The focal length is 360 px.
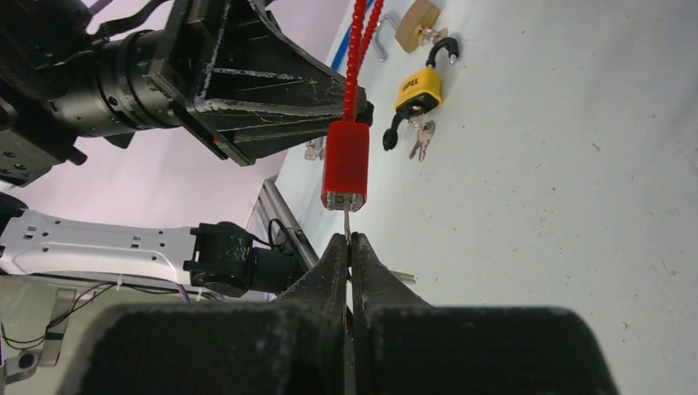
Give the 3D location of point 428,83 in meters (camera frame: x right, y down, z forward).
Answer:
(0.076, -0.114, 0.349)

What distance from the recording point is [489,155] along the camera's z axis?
11.45 inches

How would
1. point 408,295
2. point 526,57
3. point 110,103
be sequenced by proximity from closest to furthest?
point 408,295 < point 110,103 < point 526,57

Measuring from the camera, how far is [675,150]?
187 mm

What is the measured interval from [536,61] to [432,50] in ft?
0.414

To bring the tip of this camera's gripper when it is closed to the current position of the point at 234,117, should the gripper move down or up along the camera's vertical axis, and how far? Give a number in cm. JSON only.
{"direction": "up", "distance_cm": 5.8}

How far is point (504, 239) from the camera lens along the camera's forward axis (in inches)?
10.20

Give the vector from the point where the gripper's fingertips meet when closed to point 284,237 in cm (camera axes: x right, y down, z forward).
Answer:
(-10.9, 4.6, 42.8)

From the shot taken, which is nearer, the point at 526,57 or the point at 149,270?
the point at 526,57

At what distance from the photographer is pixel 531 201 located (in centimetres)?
24.9

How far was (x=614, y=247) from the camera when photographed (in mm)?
199

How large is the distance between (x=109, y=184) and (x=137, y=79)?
22.92 inches

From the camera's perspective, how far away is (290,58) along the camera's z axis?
188 millimetres

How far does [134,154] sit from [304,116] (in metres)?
0.627

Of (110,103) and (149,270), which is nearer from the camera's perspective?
(110,103)

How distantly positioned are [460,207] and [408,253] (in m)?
0.071

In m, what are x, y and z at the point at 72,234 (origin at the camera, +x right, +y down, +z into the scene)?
(-0.320, 0.040, 0.402)

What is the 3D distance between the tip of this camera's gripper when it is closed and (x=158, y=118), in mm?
149

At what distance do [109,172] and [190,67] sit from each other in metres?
0.606

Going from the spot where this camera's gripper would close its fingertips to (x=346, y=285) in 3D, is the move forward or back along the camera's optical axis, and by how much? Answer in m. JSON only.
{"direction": "back", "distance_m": 0.057}

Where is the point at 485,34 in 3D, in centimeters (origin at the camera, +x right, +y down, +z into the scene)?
(12.5, -15.4, 33.0)

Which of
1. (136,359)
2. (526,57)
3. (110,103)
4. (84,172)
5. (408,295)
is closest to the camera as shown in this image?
(136,359)

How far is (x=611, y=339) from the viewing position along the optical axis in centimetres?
18.8

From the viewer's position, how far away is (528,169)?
0.845 ft

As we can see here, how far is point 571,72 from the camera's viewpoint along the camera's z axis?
0.248 metres

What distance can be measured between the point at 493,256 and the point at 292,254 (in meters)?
0.337

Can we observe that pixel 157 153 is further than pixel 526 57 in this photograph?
Yes
